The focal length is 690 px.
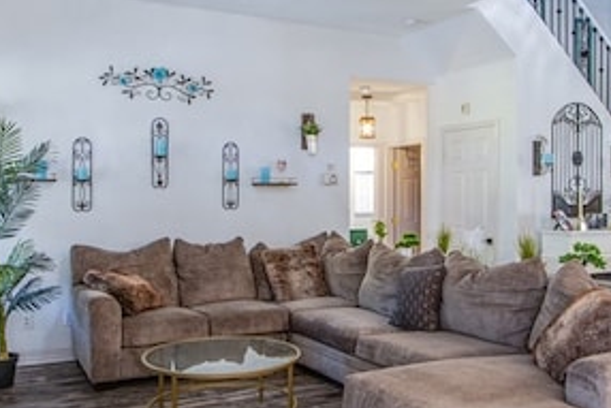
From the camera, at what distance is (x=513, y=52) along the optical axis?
6.90 meters

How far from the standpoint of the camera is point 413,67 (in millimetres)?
7532

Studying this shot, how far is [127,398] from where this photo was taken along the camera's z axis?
15.3 ft

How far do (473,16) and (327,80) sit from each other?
1556mm

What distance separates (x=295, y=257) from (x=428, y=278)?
178cm

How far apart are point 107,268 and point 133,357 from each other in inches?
38.2

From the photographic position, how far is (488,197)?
289 inches

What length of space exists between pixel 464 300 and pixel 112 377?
2464mm

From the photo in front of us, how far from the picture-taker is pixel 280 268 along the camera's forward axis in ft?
19.5

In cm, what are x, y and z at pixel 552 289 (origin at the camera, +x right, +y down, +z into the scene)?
(131, 45, 362)

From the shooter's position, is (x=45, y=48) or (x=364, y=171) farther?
(x=364, y=171)

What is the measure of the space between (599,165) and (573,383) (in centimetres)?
507

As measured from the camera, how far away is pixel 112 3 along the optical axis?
6010 mm

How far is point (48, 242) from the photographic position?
575cm

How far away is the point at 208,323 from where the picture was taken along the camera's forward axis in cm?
517

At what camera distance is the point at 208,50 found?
641 centimetres

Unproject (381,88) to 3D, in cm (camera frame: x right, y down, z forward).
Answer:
(94, -142, 841)

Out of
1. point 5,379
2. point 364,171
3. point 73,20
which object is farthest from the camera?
point 364,171

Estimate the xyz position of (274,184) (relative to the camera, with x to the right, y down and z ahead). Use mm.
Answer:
(-293, -186, 6647)

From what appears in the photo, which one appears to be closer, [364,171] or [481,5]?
[481,5]

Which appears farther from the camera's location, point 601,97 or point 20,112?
point 601,97

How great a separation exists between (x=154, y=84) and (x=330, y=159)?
189cm

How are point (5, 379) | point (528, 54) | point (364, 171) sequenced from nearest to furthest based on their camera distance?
point (5, 379) < point (528, 54) < point (364, 171)
